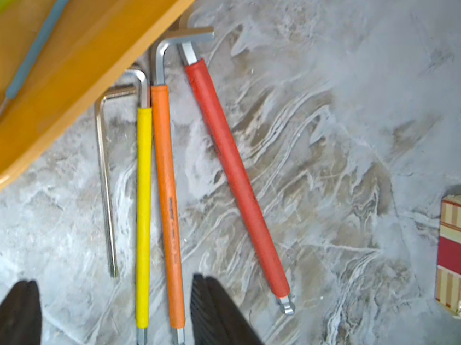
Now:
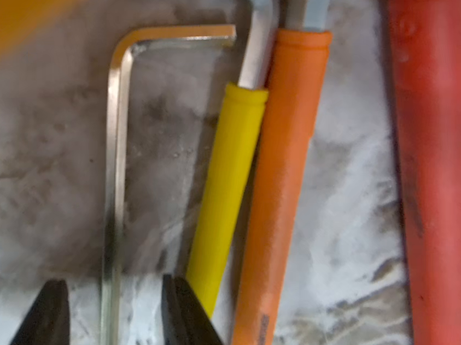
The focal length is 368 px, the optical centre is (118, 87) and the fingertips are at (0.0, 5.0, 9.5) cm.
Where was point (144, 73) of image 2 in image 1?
[108, 108]
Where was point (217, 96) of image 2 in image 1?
[135, 113]
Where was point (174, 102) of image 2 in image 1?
[120, 118]
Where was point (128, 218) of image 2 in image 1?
[109, 168]
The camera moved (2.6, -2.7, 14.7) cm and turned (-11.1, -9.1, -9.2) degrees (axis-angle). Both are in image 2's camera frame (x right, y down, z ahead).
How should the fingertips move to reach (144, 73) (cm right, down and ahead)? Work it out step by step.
Same point in image 1: (108, 108)
Lens distortion: small
Corrected for the turn = (108, 108) rotated by (11.1, 9.1, 9.2) degrees = (169, 39)
Shift in y = 39 - 73 = -34 px
Pixels from centre = 39 - 87 = -48 px
Depth = (focal length · move down - pixels from centre · move ahead) / shift = (368 · (-2.7) - (-48) · 14.7) / (-34) = (-993.6 - (-705.6)) / (-34) = -288 / (-34) = 8.5 cm
Right of the camera = (x - centre x) · depth / focal length = (144 - 118) · 8.5 / 368 = 0.6 cm
Down from the camera = (y - centre y) · depth / focal length = (73 - 87) · 8.5 / 368 = -0.3 cm
From the fingertips = (right, down, depth) - fingertips = (0.6, -0.3, 8.5) - (0.0, 5.0, 9.5) = (0.6, -5.3, -1.0) cm
Would the fingertips close on that exact spot? no
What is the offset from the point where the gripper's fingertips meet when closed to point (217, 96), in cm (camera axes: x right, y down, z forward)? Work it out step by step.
Same point in image 1: (135, 113)
Lens distortion: small, but non-square pixels can throw off triangulation
Depth by eye ≈ 9.0 cm
Right of the camera = (x - centre x) · depth / focal length = (217 - 118) · 9.0 / 368 = 2.4 cm
Down from the camera = (y - centre y) · depth / focal length = (96 - 87) · 9.0 / 368 = 0.2 cm
From the fingertips = (right, down, depth) - fingertips = (2.4, 0.2, 9.0) - (0.0, 5.0, 9.5) = (2.4, -4.8, -0.5) cm
Would the fingertips close on that exact spot? no
